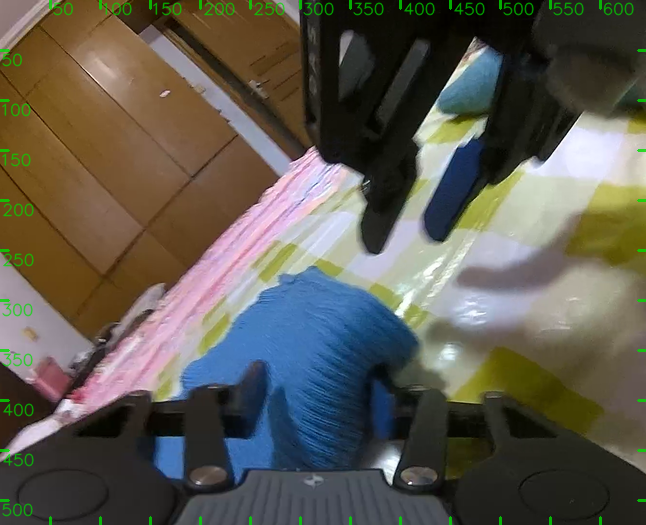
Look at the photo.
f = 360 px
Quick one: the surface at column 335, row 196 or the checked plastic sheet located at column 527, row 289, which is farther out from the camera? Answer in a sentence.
The surface at column 335, row 196 lies farther out.
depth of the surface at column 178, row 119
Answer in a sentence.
It's roughly 199.3 cm from the lens.
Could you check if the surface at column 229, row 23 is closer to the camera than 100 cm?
No.
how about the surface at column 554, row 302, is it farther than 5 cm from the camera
Yes.
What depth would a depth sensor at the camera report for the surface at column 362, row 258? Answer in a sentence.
Its depth is about 28.6 cm.
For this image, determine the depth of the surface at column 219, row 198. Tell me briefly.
Estimated at 215.7 cm.
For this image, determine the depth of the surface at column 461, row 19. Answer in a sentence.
I'd say 6.9 cm.
